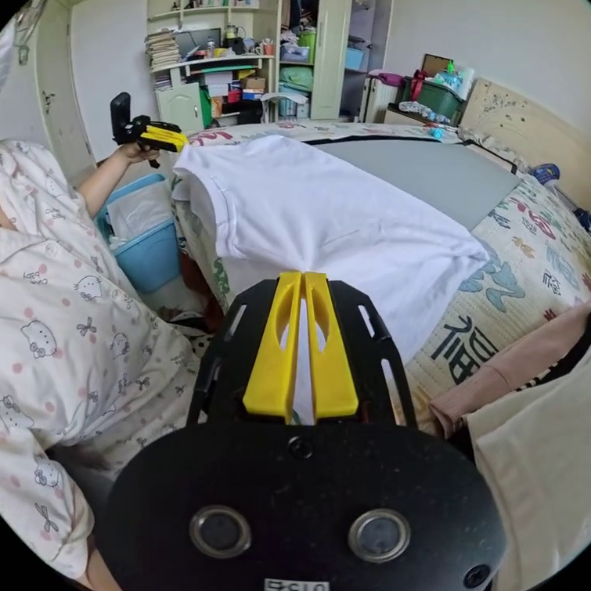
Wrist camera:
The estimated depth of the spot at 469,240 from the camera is 39.1 centimetres.
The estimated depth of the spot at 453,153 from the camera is 98.8 centimetres.
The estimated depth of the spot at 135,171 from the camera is 220.2 centimetres.
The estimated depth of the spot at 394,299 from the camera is 31.4 centimetres.
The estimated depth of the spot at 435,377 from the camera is 26.4 centimetres.
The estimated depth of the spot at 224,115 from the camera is 258.3 centimetres.
